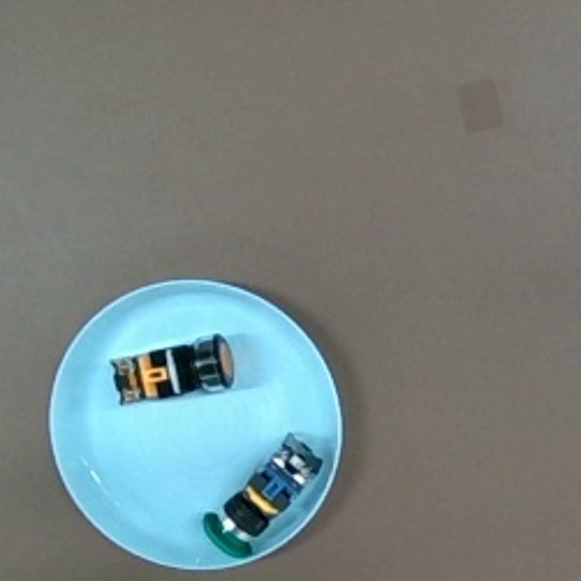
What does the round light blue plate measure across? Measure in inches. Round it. 7
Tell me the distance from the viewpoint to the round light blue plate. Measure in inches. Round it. 23
